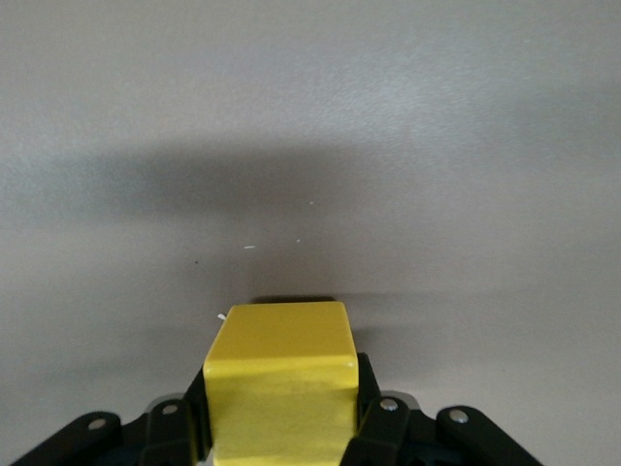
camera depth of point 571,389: 18.4 centimetres
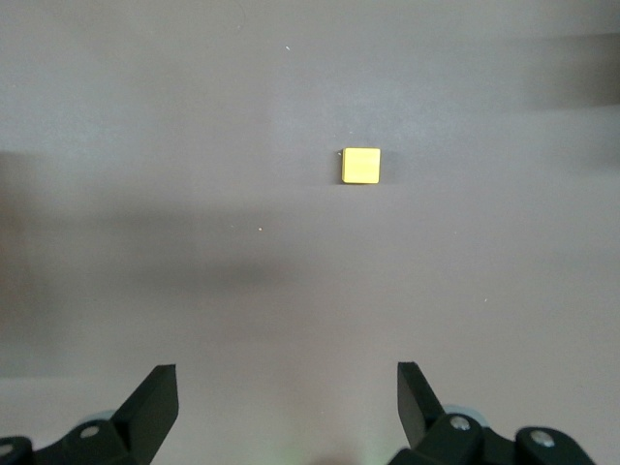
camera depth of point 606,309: 62.5 centimetres
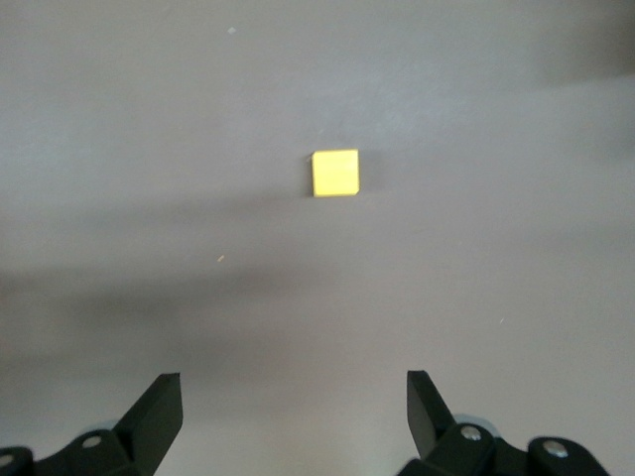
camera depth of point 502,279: 51.7 centimetres
